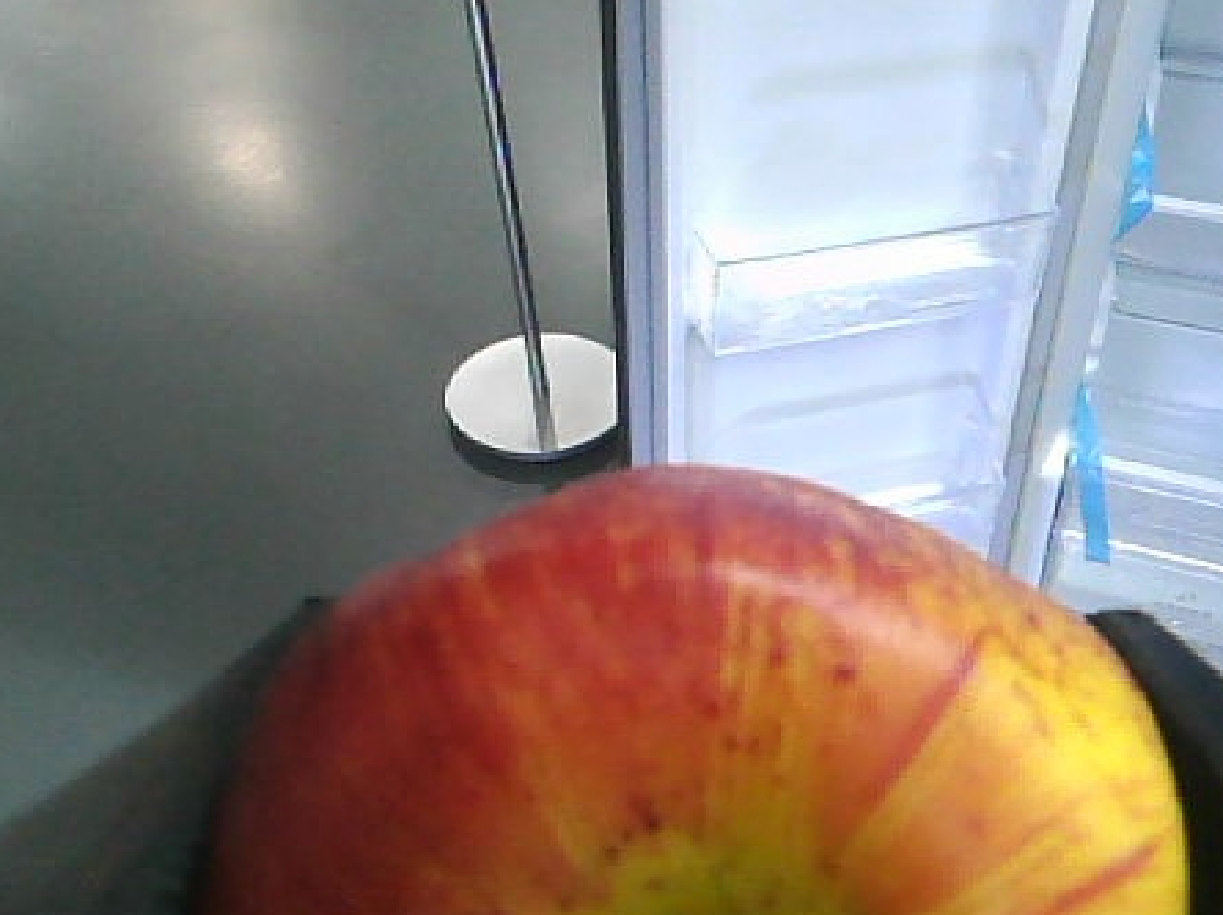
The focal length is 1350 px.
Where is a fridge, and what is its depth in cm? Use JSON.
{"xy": [1111, 125], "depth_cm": 109.6}
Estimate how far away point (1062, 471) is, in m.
1.39
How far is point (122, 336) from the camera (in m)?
2.15
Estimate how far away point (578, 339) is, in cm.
210.2
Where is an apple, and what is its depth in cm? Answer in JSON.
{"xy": [702, 765], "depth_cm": 8.4}
